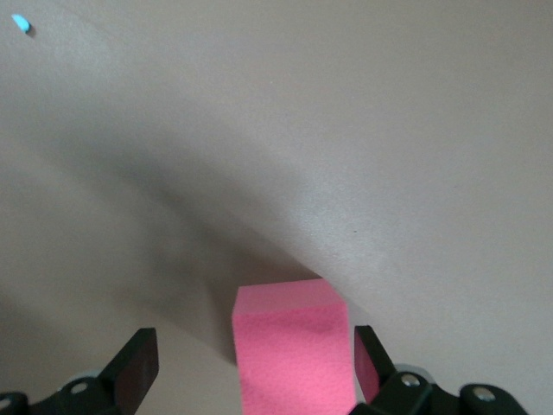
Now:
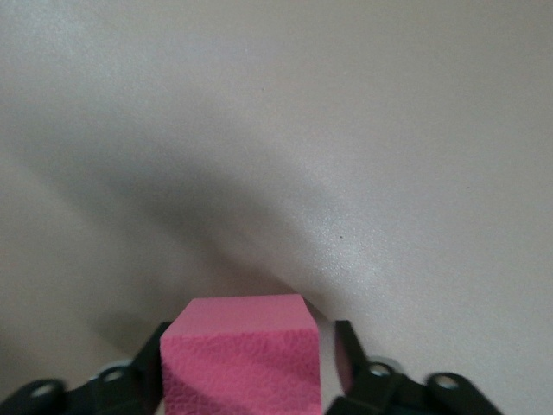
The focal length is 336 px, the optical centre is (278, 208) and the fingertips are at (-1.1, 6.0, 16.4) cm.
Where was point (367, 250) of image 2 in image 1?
[376, 241]
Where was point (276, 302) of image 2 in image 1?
[308, 286]
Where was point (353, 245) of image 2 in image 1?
[365, 238]
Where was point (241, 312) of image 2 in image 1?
[283, 294]
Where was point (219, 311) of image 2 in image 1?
[265, 295]
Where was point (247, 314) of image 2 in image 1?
[289, 296]
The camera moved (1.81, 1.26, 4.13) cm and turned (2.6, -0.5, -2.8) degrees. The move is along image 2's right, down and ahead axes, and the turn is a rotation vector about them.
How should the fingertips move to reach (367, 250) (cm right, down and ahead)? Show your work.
In image 1: (376, 241)
Lens distortion: small
Corrected for the turn = (376, 241) rotated by (-2.6, 0.5, 2.8) degrees = (378, 261)
Disparity in x = 378 - 367 = 11 px
Pixels from centre = 378 - 278 = 100 px
Depth = (focal length · move right - pixels from centre · move ahead) / disparity = (336 · 1.81 - 100 · 4.13) / 11 = (608.16 - 413) / 11 = 195.16 / 11 = 17.7 cm
Right of the camera = (x - centre x) · depth / focal length = (367 - 278) · 17.7 / 336 = 4.7 cm
Down from the camera = (y - centre y) · depth / focal length = (250 - 208) · 17.7 / 336 = 2.2 cm
From the fingertips = (right, down, depth) - fingertips = (4.7, 2.2, 17.7) - (-1.1, 6.0, 16.4) = (5.8, -3.8, 1.3) cm
Would closing now pinch that exact spot? no
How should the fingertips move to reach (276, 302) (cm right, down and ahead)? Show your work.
In image 1: (308, 286)
Lens distortion: small
Corrected for the turn = (308, 286) rotated by (-2.6, 0.5, 2.8) degrees = (307, 304)
Disparity in x = 307 - 276 = 31 px
Pixels from centre = 307 - 278 = 29 px
Depth = (focal length · move right - pixels from centre · move ahead) / disparity = (336 · 1.81 - 29 · 4.13) / 31 = (608.16 - 119.77) / 31 = 488.39 / 31 = 15.8 cm
Right of the camera = (x - centre x) · depth / focal length = (276 - 278) · 15.8 / 336 = -0.1 cm
Down from the camera = (y - centre y) · depth / focal length = (302 - 208) · 15.8 / 336 = 4.4 cm
From the fingertips = (right, down, depth) - fingertips = (-0.1, 4.4, 15.8) - (-1.1, 6.0, 16.4) = (1.0, -1.6, -0.6) cm
Would closing now pinch that exact spot? maybe
